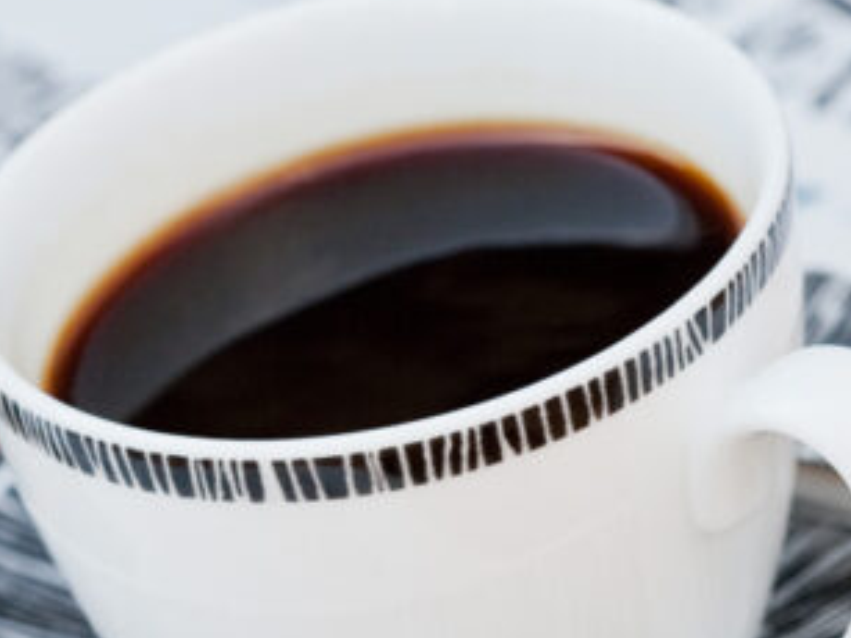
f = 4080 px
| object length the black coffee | 7.7cm |
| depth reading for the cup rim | 39.9cm |
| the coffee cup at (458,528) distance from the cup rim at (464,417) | 1.2cm |
